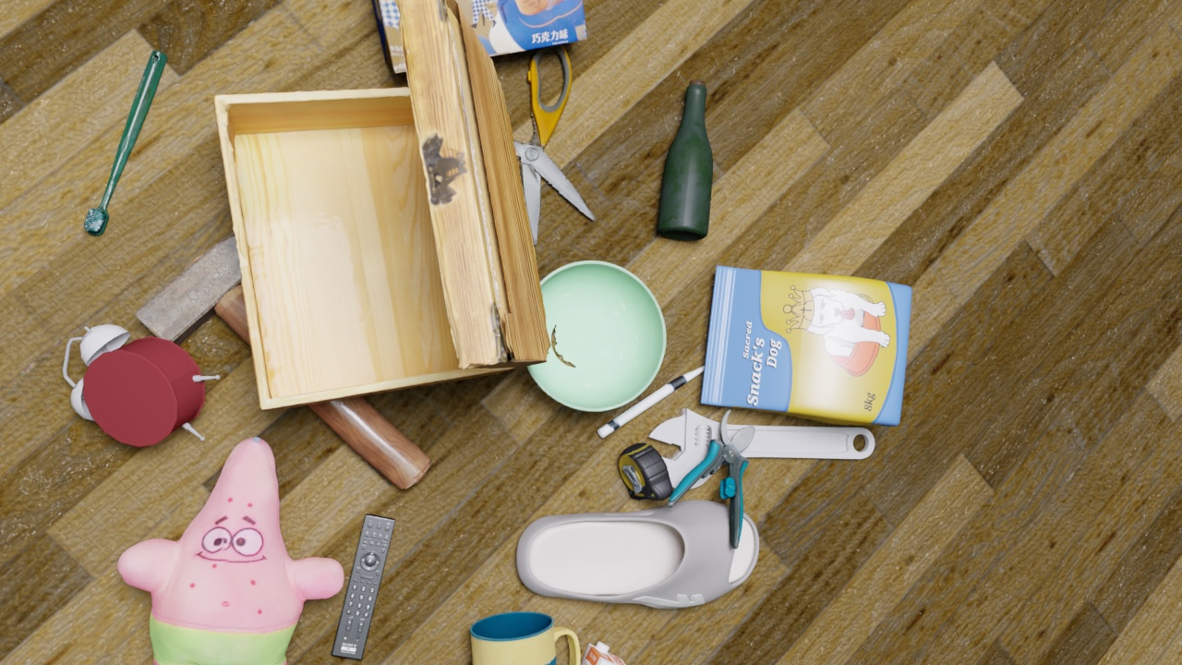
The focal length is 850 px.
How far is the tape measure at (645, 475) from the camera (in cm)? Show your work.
Opposite edges: (644, 443), (644, 499)
True size across the line of sight ≈ 5.9 cm
Size in pixels = 499 − 443 = 56 px
Distance from the camera = focal length × true size / size in pixels = 850 × 5.9 / 56 = 89.6 cm
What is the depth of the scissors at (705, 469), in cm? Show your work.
Opposite edges: (729, 411), (667, 506)
True size across the line of sight ≈ 11.8 cm
Size in pixels = √((729 − 667)² + (506 − 411)²) = 113 px
Distance from the camera = focal length × true size / size in pixels = 850 × 11.8 / 113 = 88.8 cm
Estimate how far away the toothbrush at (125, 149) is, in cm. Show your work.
Opposite edges: (159, 50), (91, 235)
True size across the line of sight ≈ 18.9 cm
Size in pixels = √((159 − 91)² + (235 − 50)²) = 197 px
Distance from the camera = focal length × true size / size in pixels = 850 × 18.9 / 197 = 81.5 cm
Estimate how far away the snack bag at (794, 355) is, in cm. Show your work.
Opposite edges: (707, 332), (907, 354)
True size across the line of sight ≈ 21.9 cm
Size in pixels = √((907 − 707)² + (354 − 332)²) = 201 px
Distance from the camera = focal length × true size / size in pixels = 850 × 21.9 / 201 = 92.6 cm
